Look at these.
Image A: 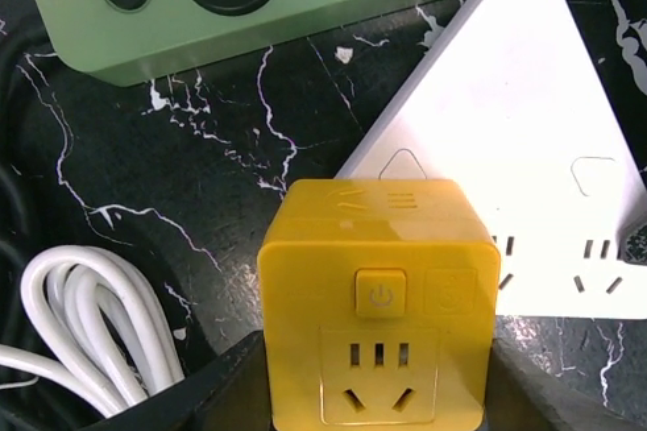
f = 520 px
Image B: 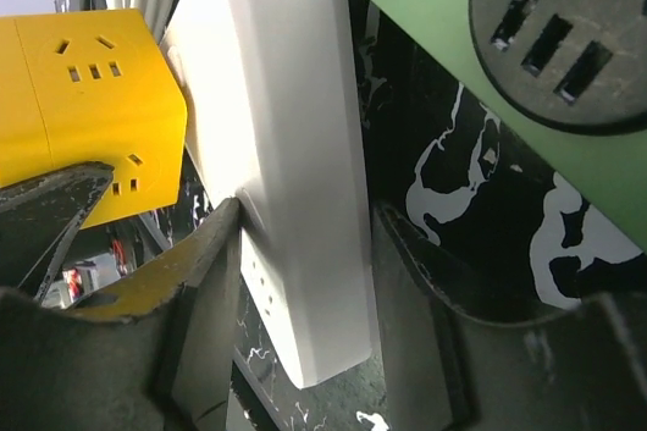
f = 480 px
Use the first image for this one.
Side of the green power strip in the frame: left.
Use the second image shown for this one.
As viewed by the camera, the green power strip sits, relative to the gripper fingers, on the right.
